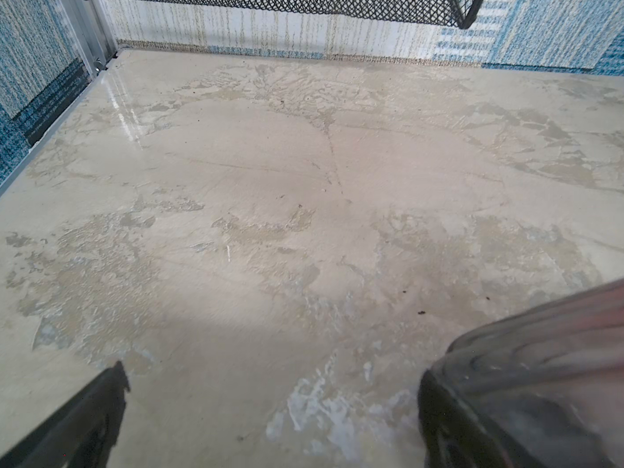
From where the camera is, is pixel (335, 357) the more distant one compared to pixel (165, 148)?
no

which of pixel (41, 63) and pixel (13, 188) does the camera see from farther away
pixel (41, 63)

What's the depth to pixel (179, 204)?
~21.3 cm

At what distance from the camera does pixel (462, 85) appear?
~34.7 cm

